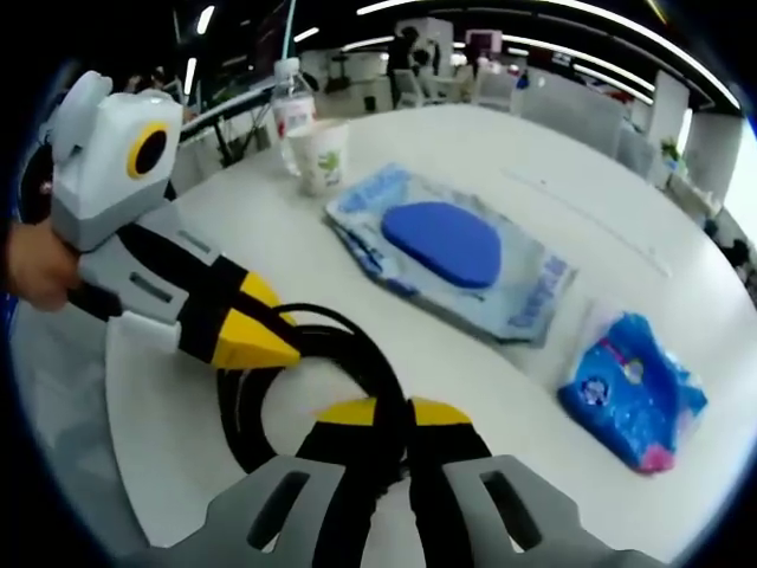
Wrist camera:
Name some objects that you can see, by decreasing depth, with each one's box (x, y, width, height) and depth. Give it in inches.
clear plastic bottle: [272, 58, 44, 117], 9.4 in
paper cup: [287, 120, 62, 75], 8.6 in
blue wet wipes package: [326, 164, 249, 182], 7.3 in

